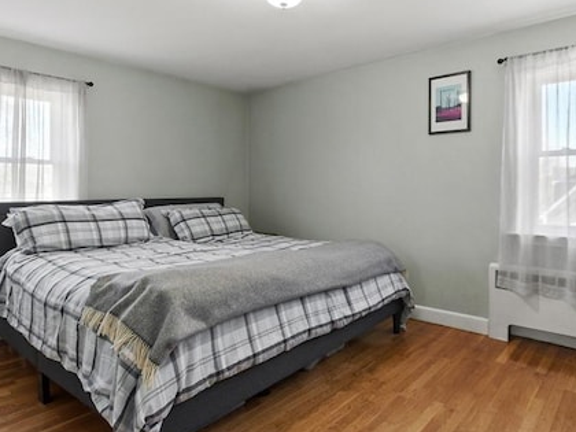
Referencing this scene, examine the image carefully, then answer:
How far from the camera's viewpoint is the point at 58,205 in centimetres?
328

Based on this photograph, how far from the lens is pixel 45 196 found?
342 centimetres

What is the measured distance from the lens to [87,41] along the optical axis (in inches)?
127

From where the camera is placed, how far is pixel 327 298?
92.3 inches

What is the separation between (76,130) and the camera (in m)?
3.49

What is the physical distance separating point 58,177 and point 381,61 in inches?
115

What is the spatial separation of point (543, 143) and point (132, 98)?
3.53 metres

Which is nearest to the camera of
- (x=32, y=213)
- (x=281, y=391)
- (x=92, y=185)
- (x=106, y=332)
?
(x=106, y=332)

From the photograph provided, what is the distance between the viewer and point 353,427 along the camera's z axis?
1.90 m

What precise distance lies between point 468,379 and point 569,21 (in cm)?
243

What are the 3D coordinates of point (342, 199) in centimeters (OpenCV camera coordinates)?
(55, -17, 389)

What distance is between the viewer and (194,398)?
167 centimetres

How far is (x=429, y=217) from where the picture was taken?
3.23 m

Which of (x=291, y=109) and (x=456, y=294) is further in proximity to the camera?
(x=291, y=109)

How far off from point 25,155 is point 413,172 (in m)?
3.08

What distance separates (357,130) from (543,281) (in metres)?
2.00

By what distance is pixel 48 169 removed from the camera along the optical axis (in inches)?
135

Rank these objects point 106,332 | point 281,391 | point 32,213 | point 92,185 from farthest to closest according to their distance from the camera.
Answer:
point 92,185 > point 32,213 > point 281,391 > point 106,332

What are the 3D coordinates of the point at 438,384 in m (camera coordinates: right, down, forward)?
(0.86, 0.95, 2.25)

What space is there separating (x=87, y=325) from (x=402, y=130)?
2.70 meters

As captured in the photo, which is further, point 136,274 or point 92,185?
point 92,185

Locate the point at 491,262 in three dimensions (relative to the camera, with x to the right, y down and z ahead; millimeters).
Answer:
(1540, 348, 2886)

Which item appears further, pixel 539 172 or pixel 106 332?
pixel 539 172
